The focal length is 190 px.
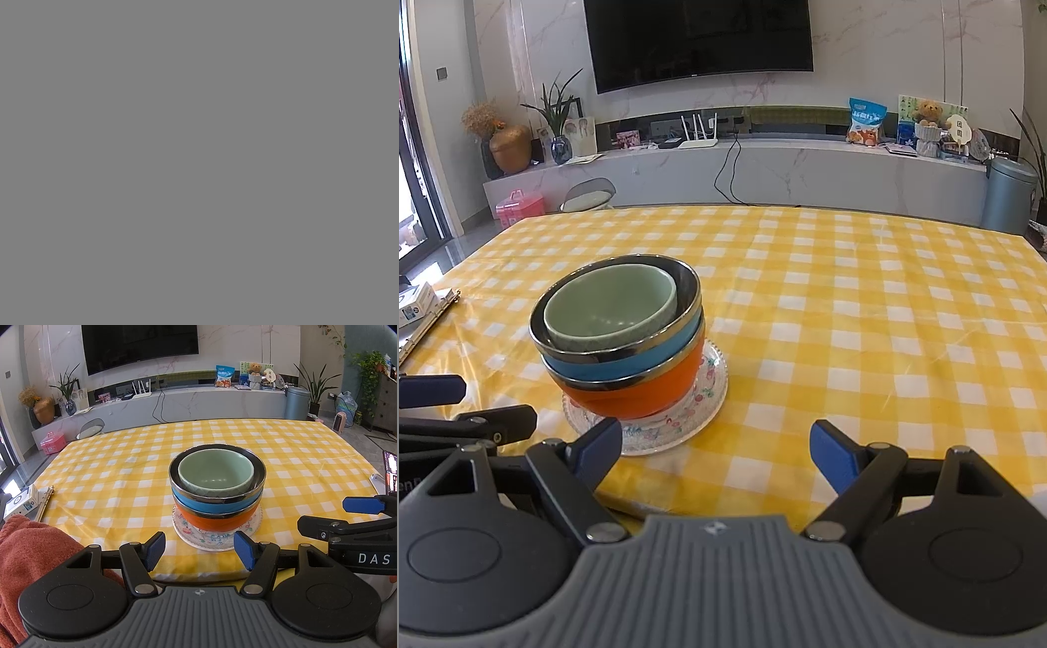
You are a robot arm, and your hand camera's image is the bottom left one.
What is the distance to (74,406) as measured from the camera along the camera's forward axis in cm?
164.9

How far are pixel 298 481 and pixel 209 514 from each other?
28.7 cm

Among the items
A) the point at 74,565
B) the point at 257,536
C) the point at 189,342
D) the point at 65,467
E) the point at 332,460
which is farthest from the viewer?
the point at 189,342

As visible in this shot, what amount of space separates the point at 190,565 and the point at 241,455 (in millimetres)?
178

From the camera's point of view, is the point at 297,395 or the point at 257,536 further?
the point at 297,395

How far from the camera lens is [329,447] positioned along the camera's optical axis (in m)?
0.518

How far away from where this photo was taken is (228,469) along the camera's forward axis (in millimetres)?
258

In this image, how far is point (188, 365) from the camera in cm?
161.4

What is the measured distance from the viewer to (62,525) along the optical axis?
13.01 inches

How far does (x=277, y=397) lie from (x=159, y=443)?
163.7 cm

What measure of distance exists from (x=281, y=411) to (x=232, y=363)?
74.2cm

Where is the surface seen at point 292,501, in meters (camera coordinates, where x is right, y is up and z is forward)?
(0.195, -0.022, 0.351)

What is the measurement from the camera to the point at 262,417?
1.780 meters

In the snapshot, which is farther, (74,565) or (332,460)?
(332,460)

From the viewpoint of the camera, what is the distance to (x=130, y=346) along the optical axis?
133.7 centimetres

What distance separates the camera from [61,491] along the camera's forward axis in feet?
1.397

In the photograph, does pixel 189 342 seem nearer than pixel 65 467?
No

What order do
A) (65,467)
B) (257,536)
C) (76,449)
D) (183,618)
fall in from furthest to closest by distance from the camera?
(76,449) > (65,467) > (257,536) > (183,618)

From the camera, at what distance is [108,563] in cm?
8.7

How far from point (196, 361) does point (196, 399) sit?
1.501ft

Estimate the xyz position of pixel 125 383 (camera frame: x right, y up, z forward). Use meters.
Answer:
(-0.807, 1.180, 1.685)

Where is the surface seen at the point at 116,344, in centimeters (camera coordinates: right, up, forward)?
(-82.9, 146.9, 129.9)

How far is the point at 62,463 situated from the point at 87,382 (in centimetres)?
172.3
